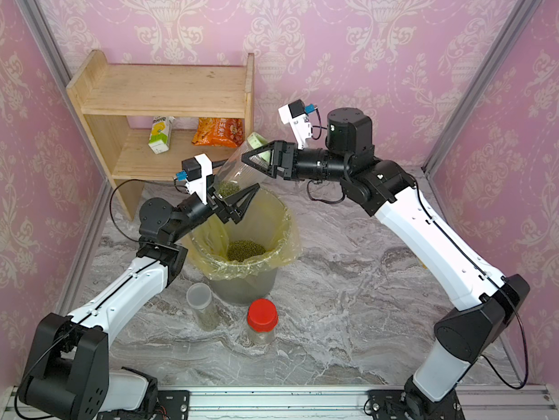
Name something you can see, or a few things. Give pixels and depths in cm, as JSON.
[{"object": "orange snack bag", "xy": [208, 131], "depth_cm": 97.2}, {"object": "red lid glass jar", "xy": [263, 315], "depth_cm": 76.1}, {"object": "green mung beans pile", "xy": [237, 251], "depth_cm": 97.2}, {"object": "green white juice carton", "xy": [161, 127], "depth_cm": 97.1}, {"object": "white lid glass jar", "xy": [199, 295], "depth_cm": 74.2}]
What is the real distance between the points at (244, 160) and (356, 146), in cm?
20.3
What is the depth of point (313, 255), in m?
1.005
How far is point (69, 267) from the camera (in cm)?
103.7
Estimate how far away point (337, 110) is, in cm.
55.6
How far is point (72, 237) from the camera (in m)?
1.050
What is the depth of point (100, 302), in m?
0.487
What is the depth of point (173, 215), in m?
0.572
